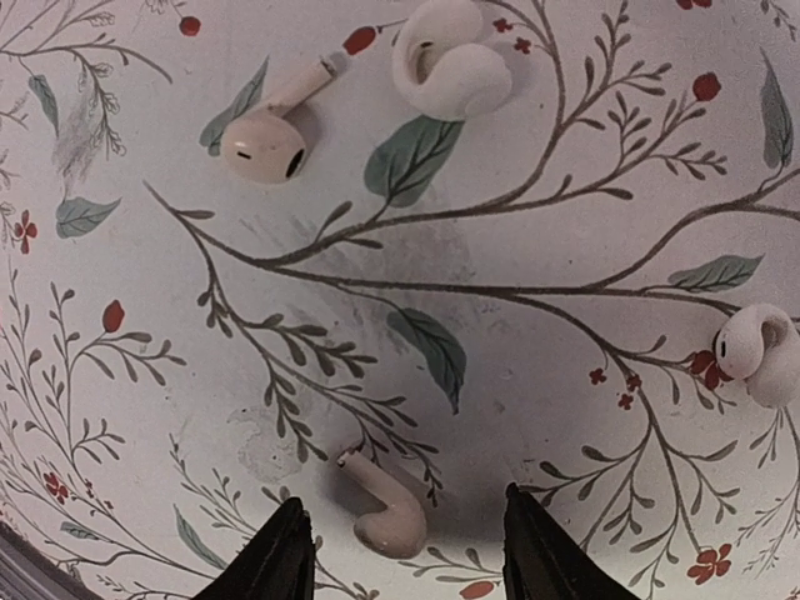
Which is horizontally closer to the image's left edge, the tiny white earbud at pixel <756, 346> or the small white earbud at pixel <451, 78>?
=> the small white earbud
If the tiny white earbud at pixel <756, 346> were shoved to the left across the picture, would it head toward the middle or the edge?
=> the middle
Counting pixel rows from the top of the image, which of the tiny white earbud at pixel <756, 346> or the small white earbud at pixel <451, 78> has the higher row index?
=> the tiny white earbud
